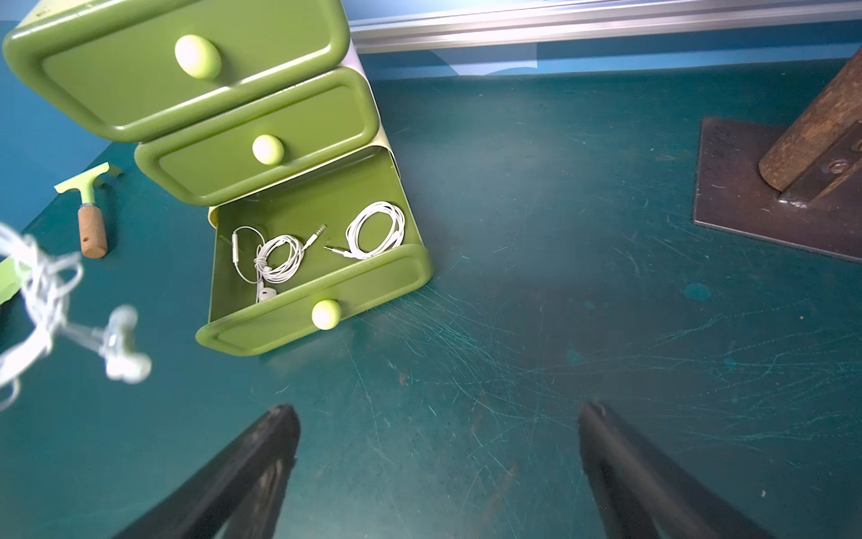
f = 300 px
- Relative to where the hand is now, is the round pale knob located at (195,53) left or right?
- Left.
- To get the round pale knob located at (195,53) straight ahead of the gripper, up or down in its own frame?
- Up.
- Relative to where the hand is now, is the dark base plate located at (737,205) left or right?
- Right.
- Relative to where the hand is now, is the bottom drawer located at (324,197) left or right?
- Left.
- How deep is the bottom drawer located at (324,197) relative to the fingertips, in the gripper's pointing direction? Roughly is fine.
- Approximately 31 cm.
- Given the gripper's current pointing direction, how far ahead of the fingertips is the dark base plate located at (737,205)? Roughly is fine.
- Approximately 22 cm.
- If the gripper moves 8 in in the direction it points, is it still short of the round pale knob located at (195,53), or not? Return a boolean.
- False
